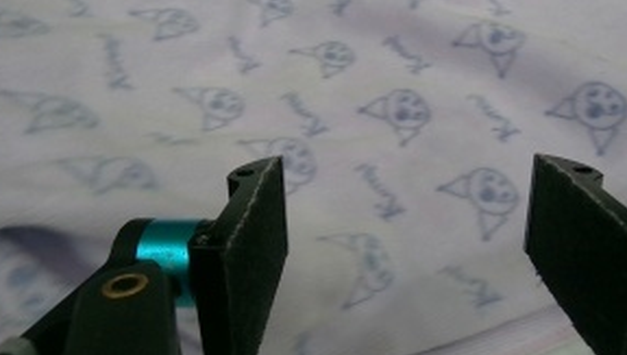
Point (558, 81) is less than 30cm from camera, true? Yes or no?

Yes

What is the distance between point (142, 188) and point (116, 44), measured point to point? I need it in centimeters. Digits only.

10.5

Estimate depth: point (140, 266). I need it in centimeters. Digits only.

7.4

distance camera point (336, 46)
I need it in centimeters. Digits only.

23.1

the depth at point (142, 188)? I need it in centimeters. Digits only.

18.2

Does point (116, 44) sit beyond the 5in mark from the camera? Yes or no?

Yes

